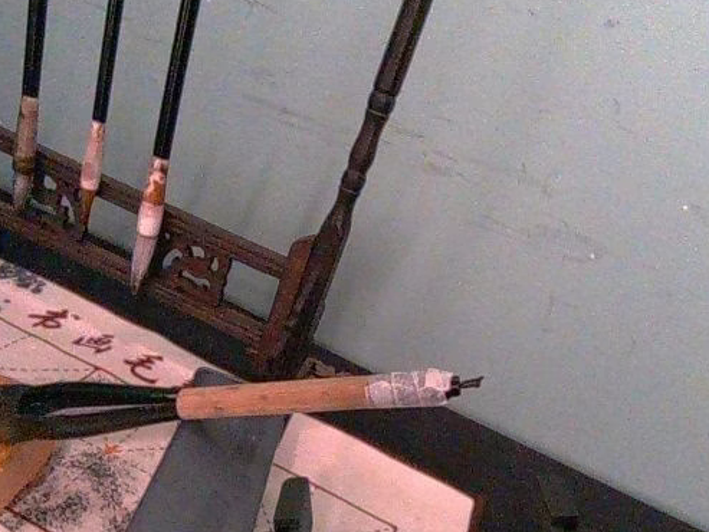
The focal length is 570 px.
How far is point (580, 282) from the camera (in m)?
0.39
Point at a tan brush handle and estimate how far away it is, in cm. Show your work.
Position in the image: (422, 387)
Opposite edges: (177, 407), (452, 385)
Apparent size = √((452 - 177)² + (407 - 385)²) = 276 px
Physical size ≈ 11.3 cm
Depth = focal length · physical size / apparent size = 570 · 11.3 / 276 = 23.3 cm
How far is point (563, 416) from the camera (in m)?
0.43
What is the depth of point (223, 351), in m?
0.40
